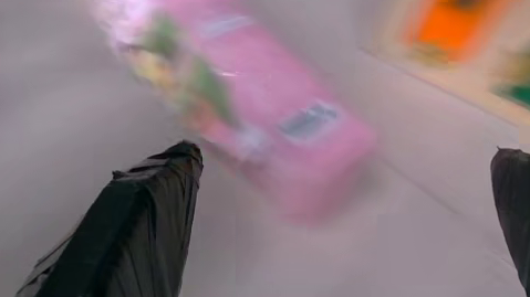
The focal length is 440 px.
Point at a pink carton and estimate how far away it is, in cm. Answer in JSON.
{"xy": [238, 89], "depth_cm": 22.5}
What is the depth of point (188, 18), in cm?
24.6
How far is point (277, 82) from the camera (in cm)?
23.2
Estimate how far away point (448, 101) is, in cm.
33.7
